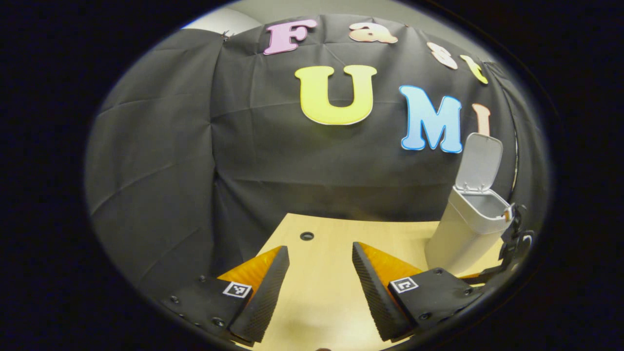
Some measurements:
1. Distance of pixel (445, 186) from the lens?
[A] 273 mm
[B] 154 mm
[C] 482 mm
[C] 482 mm
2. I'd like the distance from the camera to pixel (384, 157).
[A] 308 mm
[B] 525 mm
[B] 525 mm
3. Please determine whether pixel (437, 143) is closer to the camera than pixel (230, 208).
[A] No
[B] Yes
[B] Yes
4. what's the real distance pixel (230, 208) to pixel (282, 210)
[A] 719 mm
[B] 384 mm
[B] 384 mm
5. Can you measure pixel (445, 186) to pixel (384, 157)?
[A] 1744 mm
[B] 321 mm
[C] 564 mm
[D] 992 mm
[B] 321 mm
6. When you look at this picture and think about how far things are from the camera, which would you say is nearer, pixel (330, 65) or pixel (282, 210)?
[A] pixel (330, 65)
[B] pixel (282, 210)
[A] pixel (330, 65)
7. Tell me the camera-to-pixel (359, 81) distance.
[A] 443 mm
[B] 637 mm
[A] 443 mm
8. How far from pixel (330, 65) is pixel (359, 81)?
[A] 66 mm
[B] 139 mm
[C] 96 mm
[B] 139 mm
